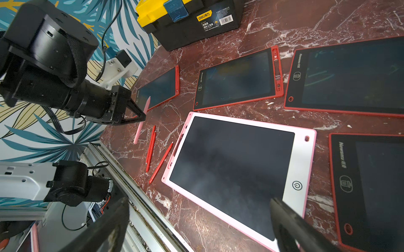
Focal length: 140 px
170 millimetres forward along the gripper axis — would that still leave it short of the stylus seen at <140, 128>? Yes or no?
Answer:
yes
Does the end effector need a leftward or rightward shift to align with the stylus seen at <140, 128>?
Answer:
left
